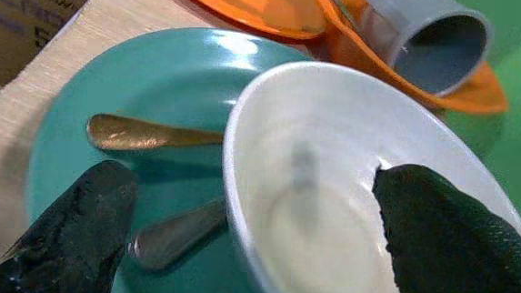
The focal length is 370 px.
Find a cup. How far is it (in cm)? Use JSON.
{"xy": [421, 25], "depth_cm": 25.1}
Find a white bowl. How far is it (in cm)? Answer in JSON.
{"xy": [312, 127], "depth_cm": 18.2}
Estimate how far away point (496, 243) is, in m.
0.064
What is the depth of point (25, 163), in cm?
15.4
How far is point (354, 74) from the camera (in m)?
0.178
